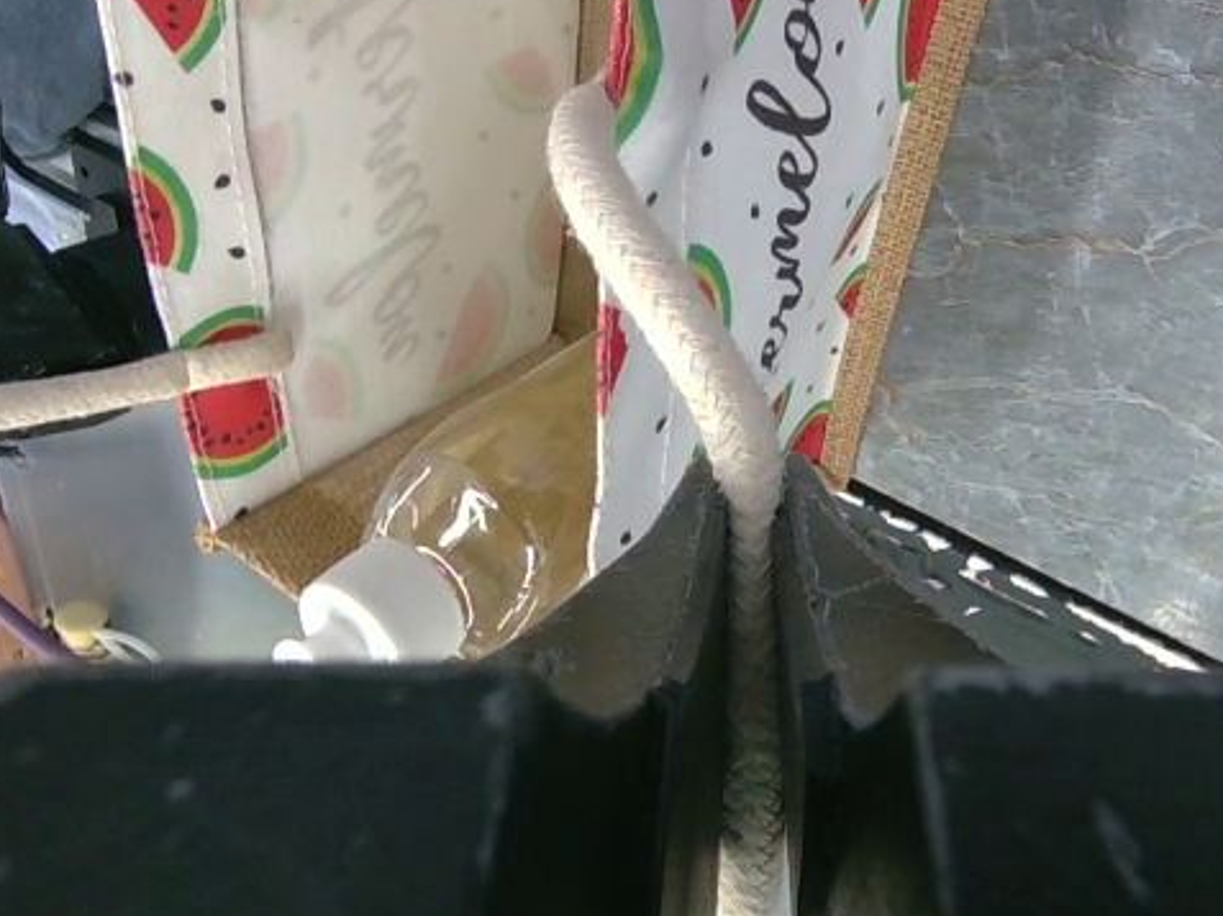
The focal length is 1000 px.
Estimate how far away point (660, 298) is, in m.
0.119
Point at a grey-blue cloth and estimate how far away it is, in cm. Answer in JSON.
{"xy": [21, 11], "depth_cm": 45.7}
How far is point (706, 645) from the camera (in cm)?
9.0
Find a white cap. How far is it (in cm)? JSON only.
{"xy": [385, 604], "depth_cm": 20.6}
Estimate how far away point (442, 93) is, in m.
0.294
